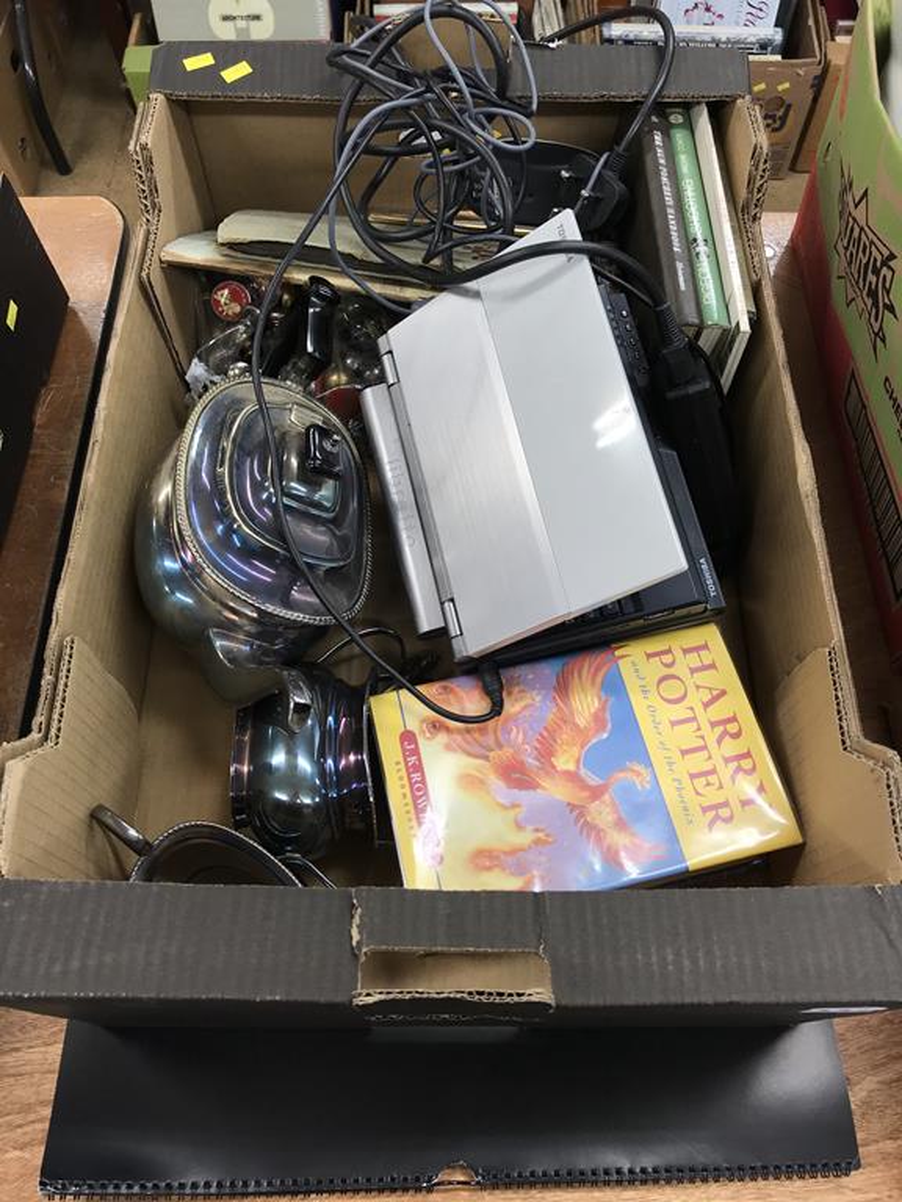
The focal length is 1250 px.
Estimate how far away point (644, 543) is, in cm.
64.3
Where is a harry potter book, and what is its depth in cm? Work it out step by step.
Location: (584, 770)
Opposite edges: (387, 792), (769, 755)
Size in pixels = √((769 - 387)² + (792 - 755)²) = 384 px
True size ≈ 21.5 cm
Distance from the camera = focal length · true size / size in pixels = 1250 · 21.5 / 384 = 70.0 cm
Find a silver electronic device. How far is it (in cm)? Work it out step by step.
Location: (517, 454)
Opposite edges: (517, 244), (530, 633)
Size in pixels = √((530 - 517)² + (633 - 244)²) = 389 px
True size ≈ 21.6 cm
Distance from the camera = focal length · true size / size in pixels = 1250 · 21.6 / 389 = 69.4 cm
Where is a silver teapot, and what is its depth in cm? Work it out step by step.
Location: (241, 534)
Opposite edges: (229, 700), (276, 384)
Size in pixels = √((276 - 229)² + (700 - 384)²) = 319 px
True size ≈ 18.2 cm
Distance from the camera = focal length · true size / size in pixels = 1250 · 18.2 / 319 = 71.3 cm
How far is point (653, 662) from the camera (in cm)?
72.4
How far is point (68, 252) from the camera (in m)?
0.911
